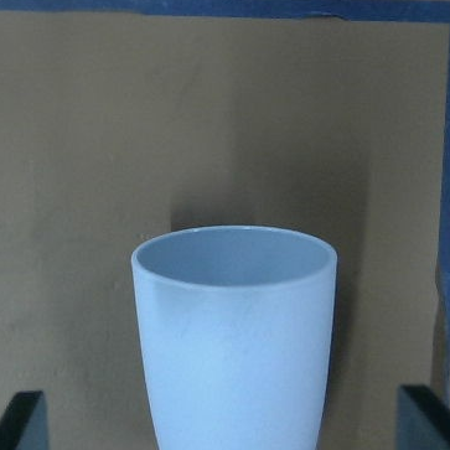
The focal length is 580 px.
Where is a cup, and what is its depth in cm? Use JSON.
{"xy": [237, 298], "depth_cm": 19.3}
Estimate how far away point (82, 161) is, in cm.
25.8
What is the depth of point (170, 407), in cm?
21.6
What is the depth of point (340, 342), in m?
0.28
